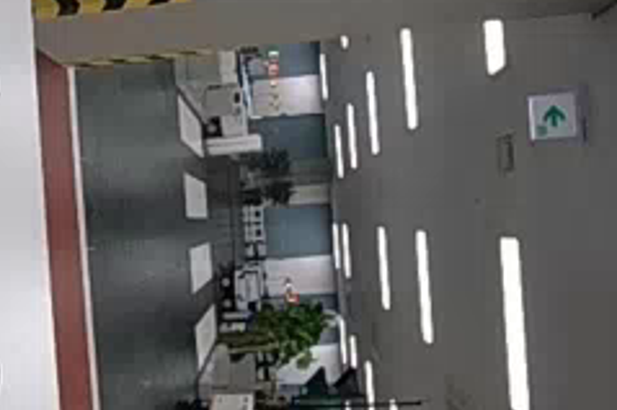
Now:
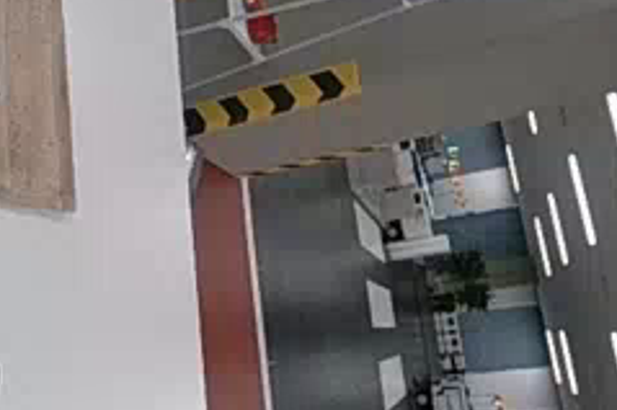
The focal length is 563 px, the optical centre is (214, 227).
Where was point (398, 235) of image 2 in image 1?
[217, 132]
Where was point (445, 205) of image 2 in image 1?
[262, 105]
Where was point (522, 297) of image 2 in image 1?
[318, 194]
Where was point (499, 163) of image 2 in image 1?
[313, 71]
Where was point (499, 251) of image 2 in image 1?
[304, 152]
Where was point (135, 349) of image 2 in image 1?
[2, 238]
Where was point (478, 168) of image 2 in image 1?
[295, 74]
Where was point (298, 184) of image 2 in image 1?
[124, 76]
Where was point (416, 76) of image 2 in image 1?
out of view
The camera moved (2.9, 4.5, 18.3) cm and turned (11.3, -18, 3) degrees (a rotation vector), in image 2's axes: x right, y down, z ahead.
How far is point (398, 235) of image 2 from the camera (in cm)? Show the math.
Same point in image 1: (217, 132)
Lens distortion: small
Corrected for the turn = (217, 132) rotated by (-11.3, 18, -3) degrees = (397, 238)
Parallax in y = 238 - 235 = 3 px, too small to triangulate
Depth: about 896.7 cm
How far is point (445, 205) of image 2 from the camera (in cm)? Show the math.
Same point in image 1: (262, 105)
Lens distortion: small
Corrected for the turn = (262, 105) rotated by (-11.3, 18, -3) degrees = (444, 206)
Parallax in x = 444 - 445 = -1 px, too small to triangulate
Depth: about 1308.3 cm
